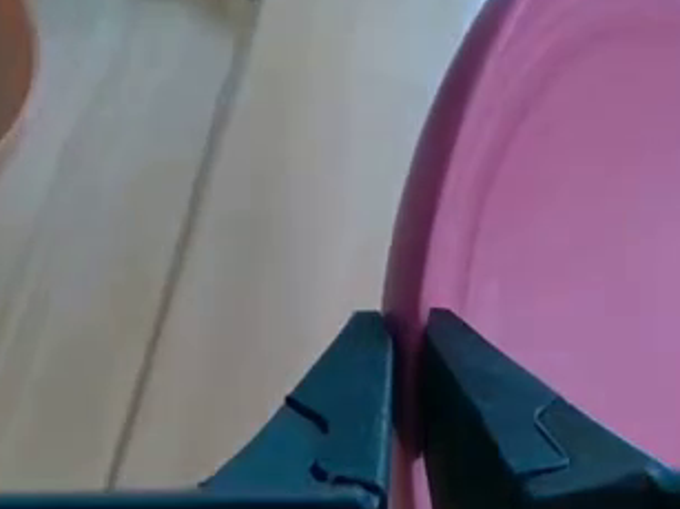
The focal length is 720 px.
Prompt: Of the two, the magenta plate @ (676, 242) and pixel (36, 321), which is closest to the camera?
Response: the magenta plate @ (676, 242)

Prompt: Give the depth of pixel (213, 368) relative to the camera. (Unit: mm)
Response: approx. 231mm

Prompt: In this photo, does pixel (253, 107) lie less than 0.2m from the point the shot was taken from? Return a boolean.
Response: false

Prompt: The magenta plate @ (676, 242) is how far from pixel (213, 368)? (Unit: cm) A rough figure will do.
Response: approx. 14cm

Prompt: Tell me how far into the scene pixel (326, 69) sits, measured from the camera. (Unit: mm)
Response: approx. 303mm

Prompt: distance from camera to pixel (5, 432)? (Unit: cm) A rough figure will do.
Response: approx. 33cm

